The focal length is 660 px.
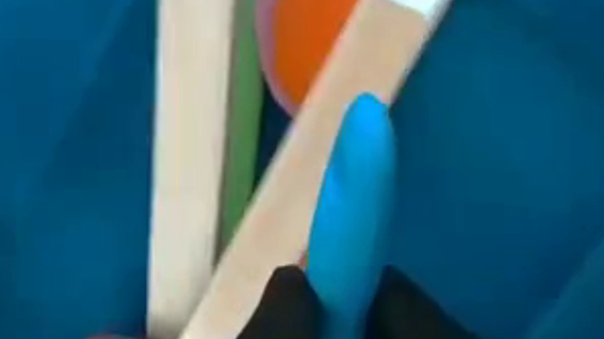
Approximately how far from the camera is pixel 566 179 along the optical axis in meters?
0.206

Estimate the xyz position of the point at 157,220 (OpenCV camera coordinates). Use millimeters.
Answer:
(-38, 13, 171)

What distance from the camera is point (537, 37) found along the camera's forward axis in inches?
7.74

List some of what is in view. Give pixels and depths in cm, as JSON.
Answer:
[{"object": "blue utensil", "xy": [352, 195], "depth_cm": 8.9}]

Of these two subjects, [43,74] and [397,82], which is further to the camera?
[43,74]

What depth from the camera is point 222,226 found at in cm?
17.3

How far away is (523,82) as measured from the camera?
0.200m

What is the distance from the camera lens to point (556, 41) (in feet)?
0.644

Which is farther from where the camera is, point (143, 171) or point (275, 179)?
point (143, 171)

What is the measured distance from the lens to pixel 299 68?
7.16 inches

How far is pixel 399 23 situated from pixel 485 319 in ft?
0.405

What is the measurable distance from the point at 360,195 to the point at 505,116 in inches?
5.01

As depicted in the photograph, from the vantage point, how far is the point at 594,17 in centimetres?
18.0

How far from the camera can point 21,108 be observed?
174mm

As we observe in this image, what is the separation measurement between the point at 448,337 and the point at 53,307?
17.7 centimetres

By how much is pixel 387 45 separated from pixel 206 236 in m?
0.070

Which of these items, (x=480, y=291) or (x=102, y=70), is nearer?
(x=102, y=70)

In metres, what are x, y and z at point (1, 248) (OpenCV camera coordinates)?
(-0.099, 0.026, 0.213)
